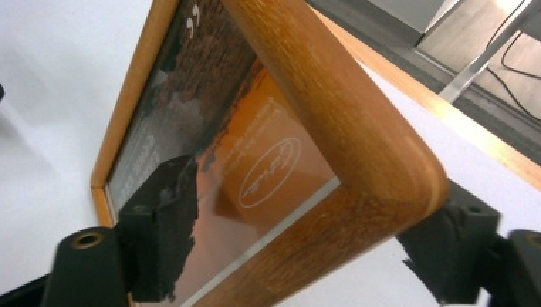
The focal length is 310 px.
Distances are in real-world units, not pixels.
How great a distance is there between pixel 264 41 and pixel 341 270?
0.583 feet

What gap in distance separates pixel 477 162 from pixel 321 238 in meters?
0.28

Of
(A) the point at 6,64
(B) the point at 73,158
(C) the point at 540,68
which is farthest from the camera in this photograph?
(C) the point at 540,68

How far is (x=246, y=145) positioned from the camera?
88mm

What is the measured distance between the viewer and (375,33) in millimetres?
1610

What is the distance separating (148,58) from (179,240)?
3.83 inches

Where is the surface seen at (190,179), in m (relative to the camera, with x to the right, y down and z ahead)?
(-0.024, 0.008, 0.093)

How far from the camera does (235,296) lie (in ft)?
0.29

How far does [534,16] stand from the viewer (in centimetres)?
124.9

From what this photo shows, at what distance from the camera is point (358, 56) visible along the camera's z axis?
1.169 feet

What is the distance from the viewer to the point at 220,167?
0.10 m

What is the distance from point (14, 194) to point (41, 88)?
9.2 cm

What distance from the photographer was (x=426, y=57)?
1586 millimetres

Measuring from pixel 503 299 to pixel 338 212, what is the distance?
40mm

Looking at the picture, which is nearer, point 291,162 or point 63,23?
point 291,162

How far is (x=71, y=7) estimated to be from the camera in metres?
0.29

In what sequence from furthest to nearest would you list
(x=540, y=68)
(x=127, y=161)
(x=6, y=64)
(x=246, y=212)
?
(x=540, y=68)
(x=6, y=64)
(x=127, y=161)
(x=246, y=212)

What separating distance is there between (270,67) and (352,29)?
5.538 feet

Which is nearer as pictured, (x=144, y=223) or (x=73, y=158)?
(x=144, y=223)

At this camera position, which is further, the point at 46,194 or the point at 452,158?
the point at 452,158

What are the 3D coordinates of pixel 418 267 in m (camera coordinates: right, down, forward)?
(0.040, 0.031, 0.084)

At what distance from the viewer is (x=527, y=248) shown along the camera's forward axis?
6.5 centimetres

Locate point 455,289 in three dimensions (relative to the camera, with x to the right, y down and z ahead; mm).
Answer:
(44, 32, 74)
